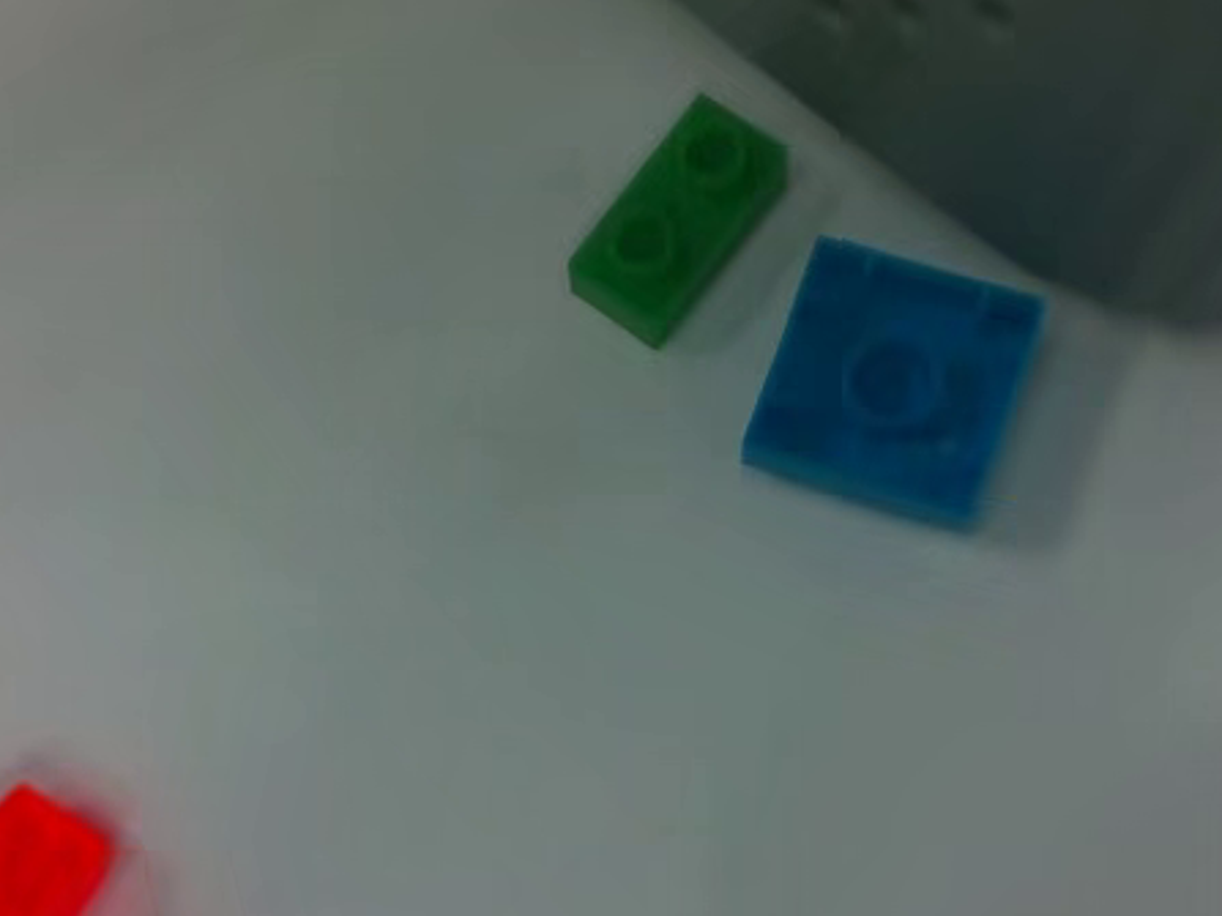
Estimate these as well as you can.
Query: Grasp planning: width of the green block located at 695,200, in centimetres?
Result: 1.8 centimetres
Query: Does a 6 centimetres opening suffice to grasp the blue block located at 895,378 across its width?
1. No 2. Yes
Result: 2
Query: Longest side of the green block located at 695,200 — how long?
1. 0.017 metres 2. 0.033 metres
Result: 2
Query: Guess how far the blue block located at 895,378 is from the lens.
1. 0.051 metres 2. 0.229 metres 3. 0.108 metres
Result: 2
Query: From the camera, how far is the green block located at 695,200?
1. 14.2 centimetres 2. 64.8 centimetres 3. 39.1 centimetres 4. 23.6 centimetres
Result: 4
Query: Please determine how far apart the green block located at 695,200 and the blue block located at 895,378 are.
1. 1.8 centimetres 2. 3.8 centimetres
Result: 2
